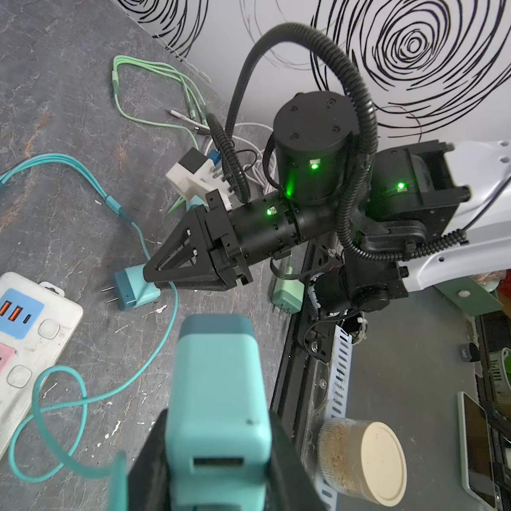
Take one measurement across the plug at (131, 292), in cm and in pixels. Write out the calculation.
True span ≈ 4.2 cm
Edges: (123, 270), (137, 307)
Apparent span = √((137 − 123)² + (307 − 270)²) = 40 px
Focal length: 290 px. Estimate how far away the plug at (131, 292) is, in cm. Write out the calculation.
Distance from the camera = focal length × true span ÷ apparent span = 290 × 4.2 ÷ 40 = 30.4 cm
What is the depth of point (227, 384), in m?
0.077
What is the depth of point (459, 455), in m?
0.522
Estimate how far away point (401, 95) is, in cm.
50.5
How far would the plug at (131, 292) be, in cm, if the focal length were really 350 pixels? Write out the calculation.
Distance from the camera = focal length × true span ÷ apparent span = 350 × 4.2 ÷ 40 = 36.8 cm
